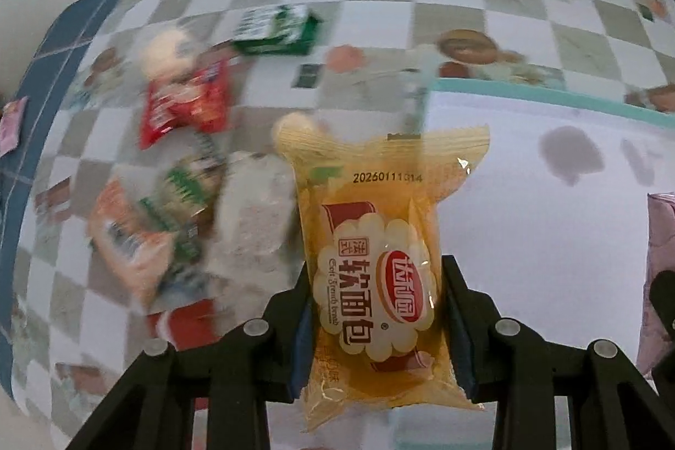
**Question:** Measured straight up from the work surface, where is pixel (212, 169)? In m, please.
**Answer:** Its height is 0.018 metres.

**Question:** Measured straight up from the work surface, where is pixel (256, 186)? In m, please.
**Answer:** Its height is 0.024 metres.

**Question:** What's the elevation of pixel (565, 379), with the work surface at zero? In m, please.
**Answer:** Its height is 0.133 metres.

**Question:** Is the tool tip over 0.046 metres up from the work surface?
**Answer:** yes

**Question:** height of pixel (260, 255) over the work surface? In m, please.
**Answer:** Its height is 0.016 metres.

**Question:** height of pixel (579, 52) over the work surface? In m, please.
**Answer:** It's 0.000 metres up.

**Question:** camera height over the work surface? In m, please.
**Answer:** It's 0.210 metres up.

